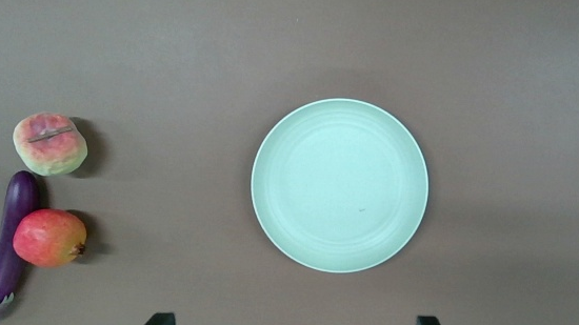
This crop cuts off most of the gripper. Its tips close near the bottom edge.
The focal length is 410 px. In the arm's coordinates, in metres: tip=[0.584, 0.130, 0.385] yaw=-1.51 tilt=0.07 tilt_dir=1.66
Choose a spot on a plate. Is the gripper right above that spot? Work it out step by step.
Plate: at (339, 184)
Going straight down, the gripper lands at: (335, 186)
Error right in the image ~ 0.005 m
Error up in the image ~ 0.004 m
Image right, in the arm's axes = (cos(yaw), sin(yaw)) = (cos(-1.51), sin(-1.51)) = (0.061, -0.998)
Image up, in the arm's axes = (-sin(yaw), cos(yaw)) = (0.998, 0.061)
Move = error right * image right + error up * image up = 0.005 * (0.061, -0.998) + 0.004 * (0.998, 0.061) = (0.004, -0.005) m
New position = tip + move = (0.584, 0.130) + (0.004, -0.005) = (0.588, 0.125) m
Length of the move = sqrt(0.004**2 + (-0.005)**2) = 0.006 m
Lined up (within 0.02 m)? 0.006 < 0.02, so yes
